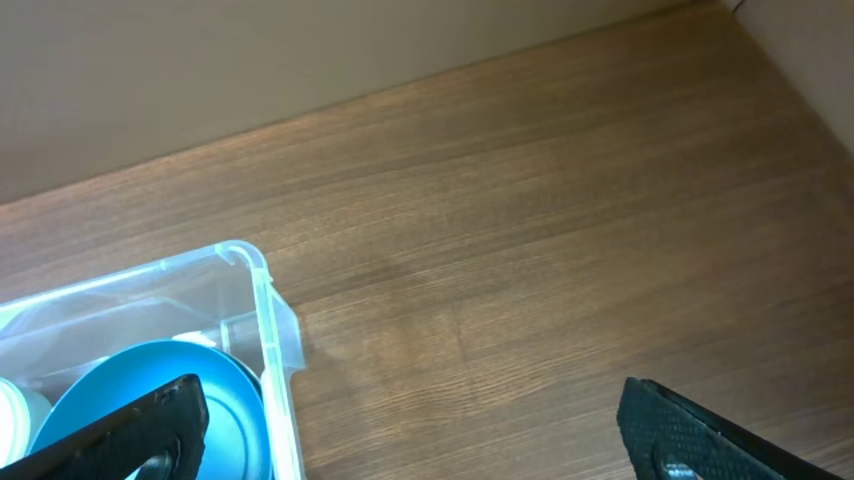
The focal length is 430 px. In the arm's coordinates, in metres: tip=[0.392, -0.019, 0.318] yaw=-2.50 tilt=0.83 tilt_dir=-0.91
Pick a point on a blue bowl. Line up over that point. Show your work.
Blue bowl: pixel (152, 362)
Where the gripper would land: (430, 414)
Error right in the image ≈ -0.238 m
Error up in the image ≈ 0.038 m
Image right, in the arm's axes = (cos(yaw), sin(yaw)) = (cos(-2.50), sin(-2.50)) = (-0.801, -0.598)
Image up, in the arm's axes = (-sin(yaw), cos(yaw)) = (0.598, -0.801)
Move = error right × image right + error up × image up = -0.238 × (-0.801, -0.598) + 0.038 × (0.598, -0.801) = (0.213, 0.112) m
New position = tip + move = (0.392, -0.019) + (0.213, 0.112) = (0.605, 0.093) m
Distance to move = √(0.213² + 0.112²) = 0.241 m
Lined up already (within 0.02 m)? 0.241 ≥ 0.02, so no
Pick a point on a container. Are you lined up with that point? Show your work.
Container: pixel (196, 298)
Where the gripper would land: (430, 414)
Error right in the image ≈ -0.200 m
Error up in the image ≈ 0.090 m
Image right, in the arm's axes = (cos(yaw), sin(yaw)) = (cos(-2.50), sin(-2.50)) = (-0.801, -0.598)
Image up, in the arm's axes = (-sin(yaw), cos(yaw)) = (0.598, -0.801)
Move = error right × image right + error up × image up = -0.200 × (-0.801, -0.598) + 0.090 × (0.598, -0.801) = (0.214, 0.048) m
New position = tip + move = (0.392, -0.019) + (0.214, 0.048) = (0.606, 0.029) m
Distance to move = √(0.214² + 0.048²) = 0.219 m
Lined up (within 0.02 m)? 0.219 ≥ 0.02, so no
